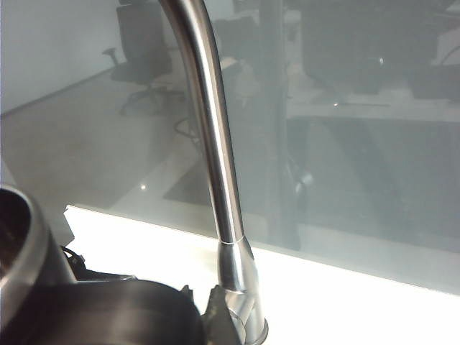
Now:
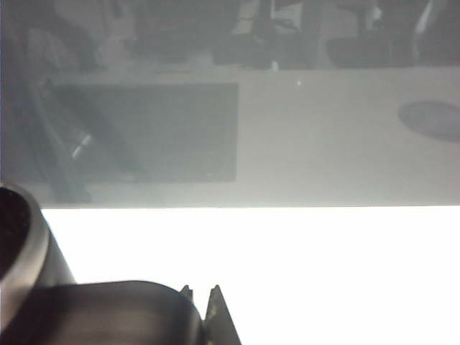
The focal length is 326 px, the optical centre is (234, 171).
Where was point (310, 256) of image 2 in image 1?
out of view
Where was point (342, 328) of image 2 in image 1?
out of view
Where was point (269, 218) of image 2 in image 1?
out of view
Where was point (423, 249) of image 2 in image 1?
out of view
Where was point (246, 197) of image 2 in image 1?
out of view
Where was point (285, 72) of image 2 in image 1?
out of view
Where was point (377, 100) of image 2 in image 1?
out of view
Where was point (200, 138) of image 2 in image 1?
out of view
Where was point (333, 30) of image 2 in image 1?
out of view
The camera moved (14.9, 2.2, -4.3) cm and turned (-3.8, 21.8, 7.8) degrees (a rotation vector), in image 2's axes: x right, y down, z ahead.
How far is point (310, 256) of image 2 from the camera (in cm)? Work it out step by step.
In image 1: out of view, so can't triangulate
Depth by eye ~ 43.0 cm
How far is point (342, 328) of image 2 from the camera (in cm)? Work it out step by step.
In image 1: out of view, so can't triangulate
Depth by eye ~ 35.1 cm
